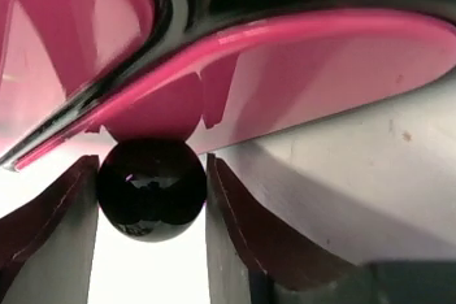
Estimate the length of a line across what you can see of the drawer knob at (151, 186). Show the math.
True size ≈ 2.7 cm
Endpoints: (151, 138), (151, 240)
Size in pixels = 240 - 138 = 102 px
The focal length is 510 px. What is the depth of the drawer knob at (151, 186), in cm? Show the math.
Distance = focal length · true size / size in pixels = 510 · 2.7 / 102 = 13.5 cm
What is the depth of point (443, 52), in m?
0.080
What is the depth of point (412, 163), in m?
0.105
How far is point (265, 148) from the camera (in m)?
0.149
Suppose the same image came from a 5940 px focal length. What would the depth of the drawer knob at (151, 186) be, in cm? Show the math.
Distance = focal length · true size / size in pixels = 5940 · 2.7 / 102 = 157.2 cm
